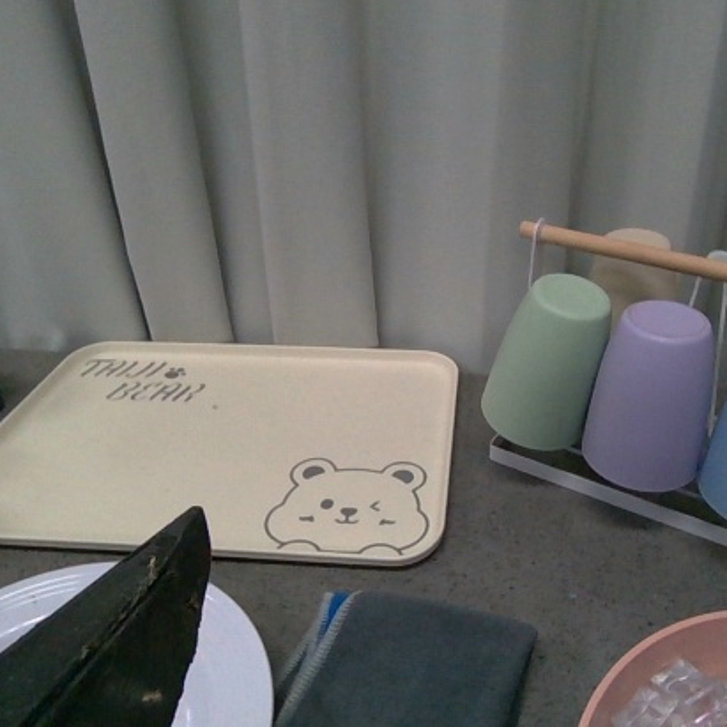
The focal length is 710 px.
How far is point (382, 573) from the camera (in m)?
0.464
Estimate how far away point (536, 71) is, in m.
0.537
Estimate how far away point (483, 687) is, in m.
0.370
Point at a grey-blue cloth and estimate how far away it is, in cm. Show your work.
Pixel: (400, 687)
Endpoints: (283, 679), (515, 716)
Size in pixels = √((515 - 283)² + (716 - 679)²) = 235 px
True size ≈ 12.7 cm
Depth = focal length × true size / size in pixels = 710 × 12.7 / 235 = 38.4 cm
